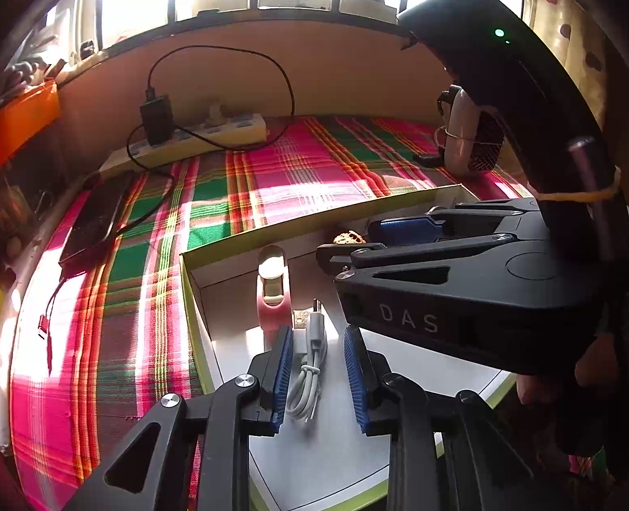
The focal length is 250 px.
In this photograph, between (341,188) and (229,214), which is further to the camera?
(341,188)

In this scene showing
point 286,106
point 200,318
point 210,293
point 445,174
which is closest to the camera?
point 200,318

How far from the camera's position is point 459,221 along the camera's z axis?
0.12m

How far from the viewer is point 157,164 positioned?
10.86 inches

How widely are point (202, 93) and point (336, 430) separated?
1.563ft

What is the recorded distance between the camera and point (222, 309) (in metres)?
0.14

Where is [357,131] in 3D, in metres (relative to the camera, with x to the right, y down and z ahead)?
(0.069, -0.206, 0.372)

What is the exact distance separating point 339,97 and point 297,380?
0.48 meters

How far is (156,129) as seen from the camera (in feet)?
0.87

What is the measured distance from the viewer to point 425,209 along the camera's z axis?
20.1 centimetres

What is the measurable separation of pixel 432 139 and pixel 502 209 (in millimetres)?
368

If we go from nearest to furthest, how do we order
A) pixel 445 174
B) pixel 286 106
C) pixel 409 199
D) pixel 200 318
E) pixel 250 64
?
pixel 200 318 → pixel 409 199 → pixel 445 174 → pixel 250 64 → pixel 286 106

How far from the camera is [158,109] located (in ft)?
0.80

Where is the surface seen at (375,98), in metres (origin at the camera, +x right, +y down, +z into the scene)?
(0.123, -0.324, 0.426)

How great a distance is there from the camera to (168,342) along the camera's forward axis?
127mm

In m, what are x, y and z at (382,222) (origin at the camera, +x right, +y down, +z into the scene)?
(0.047, -0.023, 0.168)

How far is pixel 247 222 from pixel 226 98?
30.7 cm

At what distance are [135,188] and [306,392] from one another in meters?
0.30

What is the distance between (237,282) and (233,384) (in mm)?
90

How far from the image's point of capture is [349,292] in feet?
0.27

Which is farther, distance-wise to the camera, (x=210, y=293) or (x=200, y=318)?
(x=210, y=293)

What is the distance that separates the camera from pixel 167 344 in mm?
126

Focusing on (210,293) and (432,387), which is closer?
(432,387)
